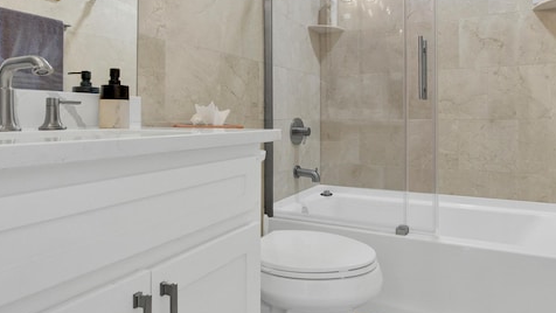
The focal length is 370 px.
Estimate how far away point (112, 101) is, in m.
1.08
